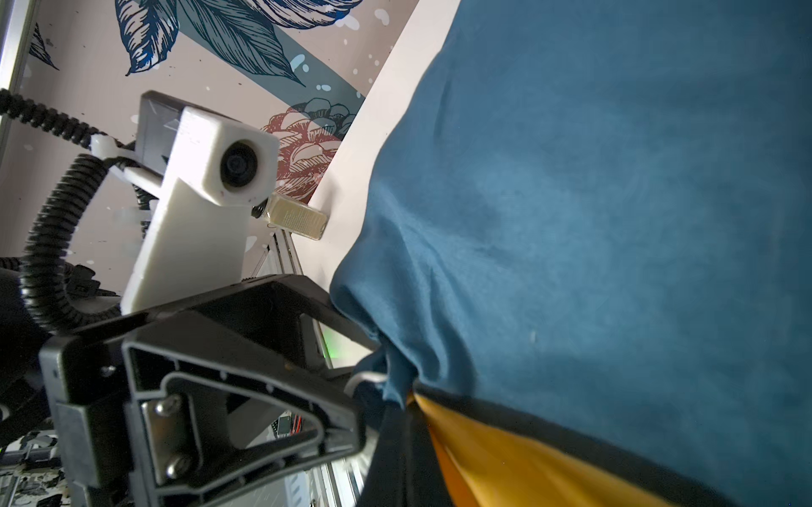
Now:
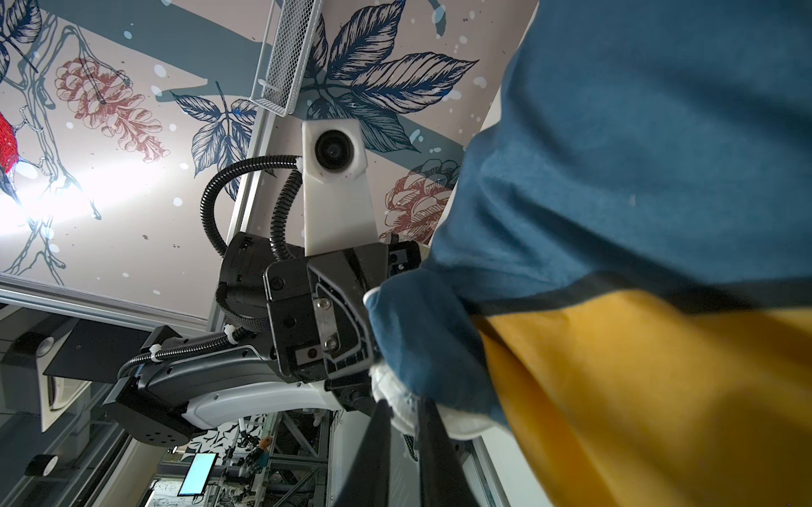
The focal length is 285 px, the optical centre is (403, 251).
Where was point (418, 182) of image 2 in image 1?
[300, 124]
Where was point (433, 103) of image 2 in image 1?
[324, 25]
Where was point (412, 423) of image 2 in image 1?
moved
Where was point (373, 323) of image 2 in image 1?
moved
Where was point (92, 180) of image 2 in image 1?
out of view
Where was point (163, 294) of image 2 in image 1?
out of view
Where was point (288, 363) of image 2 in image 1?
moved
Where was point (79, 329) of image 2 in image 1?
out of view
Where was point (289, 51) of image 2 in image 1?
out of view
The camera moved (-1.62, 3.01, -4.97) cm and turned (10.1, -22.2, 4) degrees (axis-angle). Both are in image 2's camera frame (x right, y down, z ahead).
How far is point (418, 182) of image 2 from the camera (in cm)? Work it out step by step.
In image 1: (300, 124)
Lens distortion: small, but non-square pixels can throw off triangulation
Estimated depth ≈ 62.9 cm
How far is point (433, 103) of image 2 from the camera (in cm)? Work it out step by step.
In image 1: (324, 25)
Lens distortion: small, but non-square pixels can throw off triangulation
Estimated depth ≈ 57.1 cm
